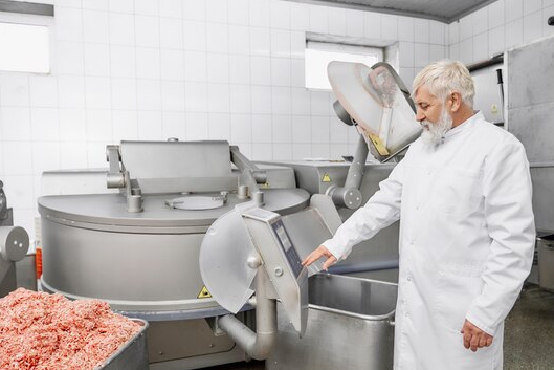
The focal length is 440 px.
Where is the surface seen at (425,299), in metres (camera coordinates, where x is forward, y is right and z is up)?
(1.31, 0.44, -0.34)

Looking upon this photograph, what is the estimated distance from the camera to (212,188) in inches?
86.5

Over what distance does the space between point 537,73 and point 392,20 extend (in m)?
1.67

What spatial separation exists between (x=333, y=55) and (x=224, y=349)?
3.20 meters

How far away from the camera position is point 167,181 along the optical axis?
2120mm

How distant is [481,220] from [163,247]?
1.09 meters

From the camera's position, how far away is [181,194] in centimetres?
212

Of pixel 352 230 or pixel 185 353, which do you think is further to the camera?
pixel 185 353

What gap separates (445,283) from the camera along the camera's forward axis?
127cm

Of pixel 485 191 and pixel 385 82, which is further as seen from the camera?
pixel 385 82

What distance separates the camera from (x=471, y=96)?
1.33 m

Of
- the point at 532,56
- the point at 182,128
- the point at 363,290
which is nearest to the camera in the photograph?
the point at 363,290

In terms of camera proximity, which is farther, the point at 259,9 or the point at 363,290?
the point at 259,9

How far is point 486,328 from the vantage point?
1.15 meters

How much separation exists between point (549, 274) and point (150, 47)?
3.34m

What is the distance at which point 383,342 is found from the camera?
1.44m

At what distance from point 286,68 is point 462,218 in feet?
9.82

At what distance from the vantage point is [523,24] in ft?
12.4

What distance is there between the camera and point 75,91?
3.41m

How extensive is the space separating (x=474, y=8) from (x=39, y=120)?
3953 millimetres

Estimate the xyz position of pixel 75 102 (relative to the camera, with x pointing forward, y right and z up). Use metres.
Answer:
(3.41, -1.52, 0.62)

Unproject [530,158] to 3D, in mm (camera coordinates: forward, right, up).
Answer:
(3121, 1804, 186)

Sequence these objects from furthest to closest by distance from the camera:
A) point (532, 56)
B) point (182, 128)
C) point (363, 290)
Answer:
point (182, 128) > point (532, 56) > point (363, 290)
